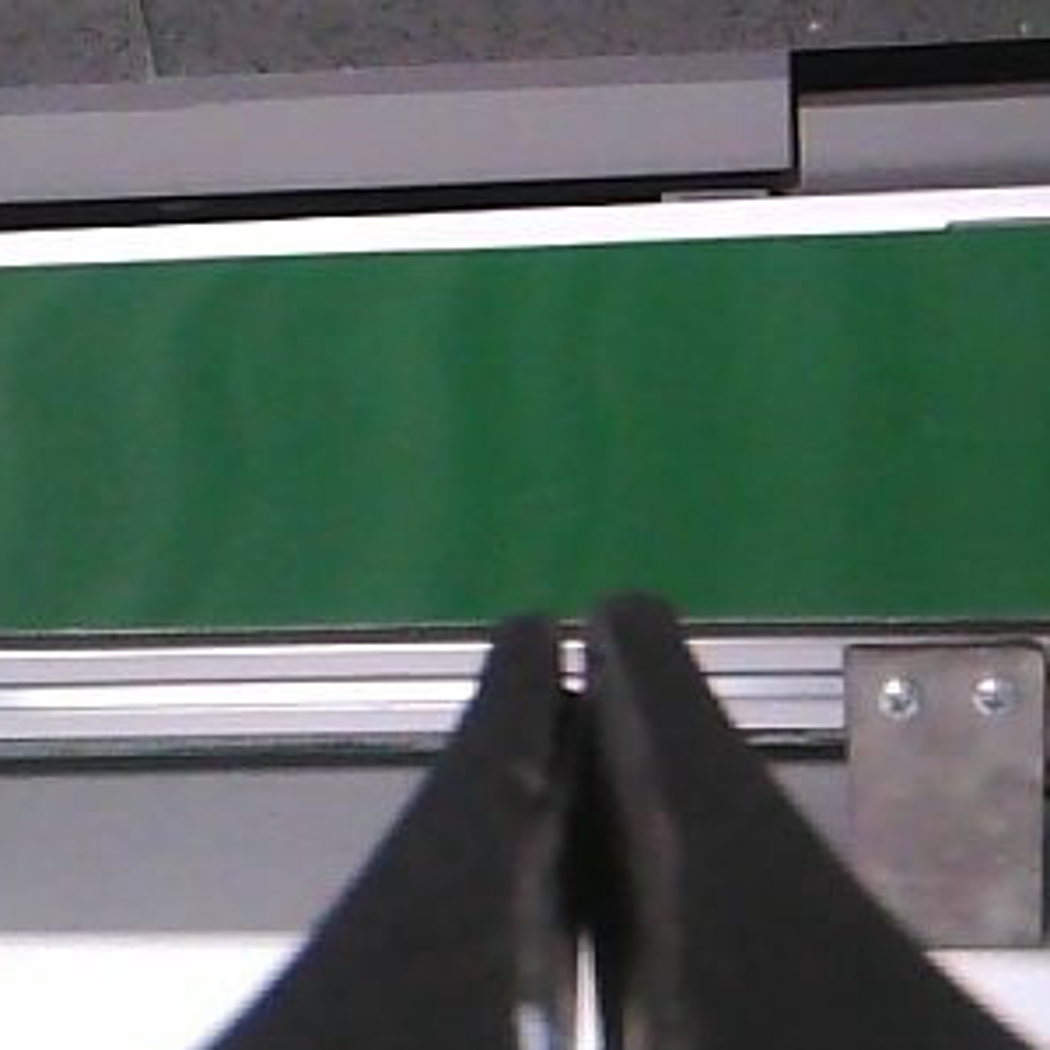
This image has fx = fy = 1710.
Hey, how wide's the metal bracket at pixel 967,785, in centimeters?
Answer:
3.0
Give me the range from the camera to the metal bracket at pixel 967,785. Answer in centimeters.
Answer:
27.4
